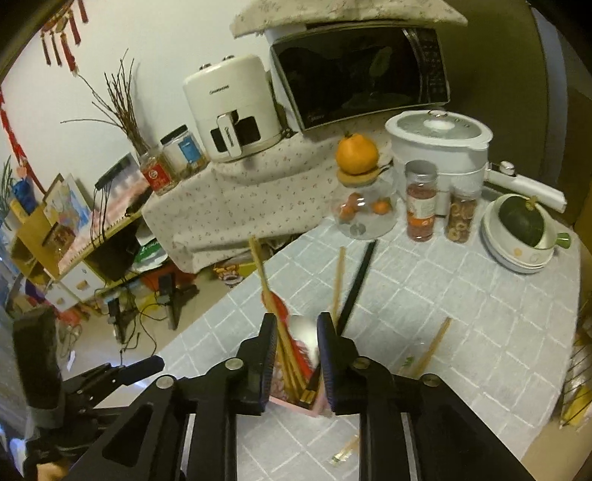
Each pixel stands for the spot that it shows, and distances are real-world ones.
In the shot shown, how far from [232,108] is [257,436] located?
685 millimetres

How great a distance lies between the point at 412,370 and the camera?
251 mm

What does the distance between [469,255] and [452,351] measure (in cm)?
18.9

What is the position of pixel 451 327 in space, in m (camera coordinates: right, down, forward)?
(0.231, 0.124, 0.270)

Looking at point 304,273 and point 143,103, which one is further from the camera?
point 143,103

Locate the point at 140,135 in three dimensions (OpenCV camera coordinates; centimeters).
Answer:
(-62.7, -44.5, 71.8)

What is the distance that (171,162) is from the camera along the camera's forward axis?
0.610 metres

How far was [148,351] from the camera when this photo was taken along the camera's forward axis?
0.744 m

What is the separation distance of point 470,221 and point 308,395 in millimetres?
388

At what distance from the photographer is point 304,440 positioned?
22.3 cm

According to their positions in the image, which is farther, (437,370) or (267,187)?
(267,187)

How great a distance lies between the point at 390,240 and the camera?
0.429 metres

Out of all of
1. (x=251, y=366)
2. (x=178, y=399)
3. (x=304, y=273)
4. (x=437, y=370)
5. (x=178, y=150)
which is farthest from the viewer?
(x=178, y=150)

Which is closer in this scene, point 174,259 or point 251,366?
point 251,366

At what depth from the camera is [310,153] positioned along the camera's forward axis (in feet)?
1.963

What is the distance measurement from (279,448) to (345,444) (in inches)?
3.62

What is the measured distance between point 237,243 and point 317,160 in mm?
357

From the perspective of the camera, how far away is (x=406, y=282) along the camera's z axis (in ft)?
1.155

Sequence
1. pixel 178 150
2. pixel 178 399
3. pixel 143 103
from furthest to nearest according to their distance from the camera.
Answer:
pixel 143 103 → pixel 178 150 → pixel 178 399

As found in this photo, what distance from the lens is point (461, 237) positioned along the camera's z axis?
0.358 m

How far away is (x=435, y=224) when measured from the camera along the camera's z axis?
16.50 inches

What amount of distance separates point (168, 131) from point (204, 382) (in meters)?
0.951

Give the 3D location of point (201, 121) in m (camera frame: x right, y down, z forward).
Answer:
(-0.259, -0.333, 0.543)
